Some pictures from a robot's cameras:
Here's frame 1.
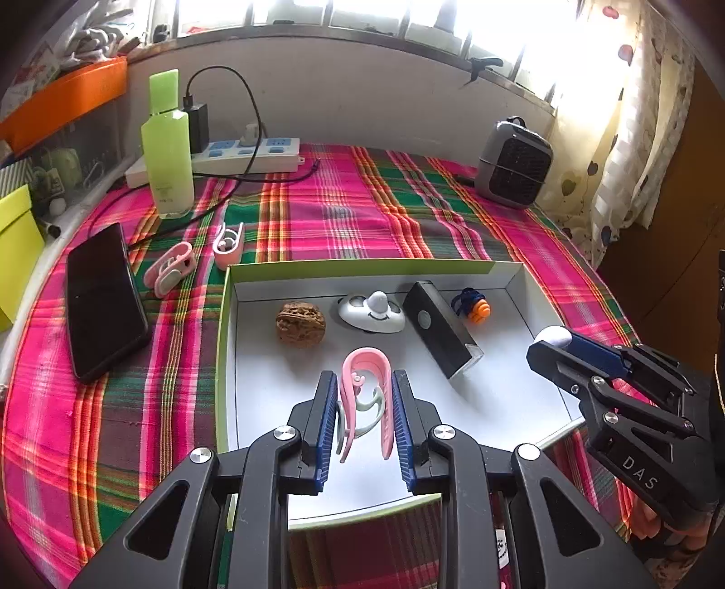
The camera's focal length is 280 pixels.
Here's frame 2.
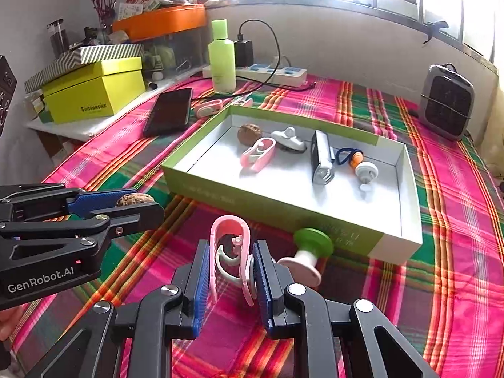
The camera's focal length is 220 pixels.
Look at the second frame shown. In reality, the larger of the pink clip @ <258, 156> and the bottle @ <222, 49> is the bottle.
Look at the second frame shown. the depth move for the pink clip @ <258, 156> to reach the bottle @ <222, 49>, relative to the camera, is farther
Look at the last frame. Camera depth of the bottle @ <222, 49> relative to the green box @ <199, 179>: farther.
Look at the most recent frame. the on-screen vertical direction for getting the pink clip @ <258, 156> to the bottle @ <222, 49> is up
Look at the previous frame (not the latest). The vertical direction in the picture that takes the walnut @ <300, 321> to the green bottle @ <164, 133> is up.
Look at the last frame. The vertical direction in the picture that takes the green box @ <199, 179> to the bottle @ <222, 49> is up.
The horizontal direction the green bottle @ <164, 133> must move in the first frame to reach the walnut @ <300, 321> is right.
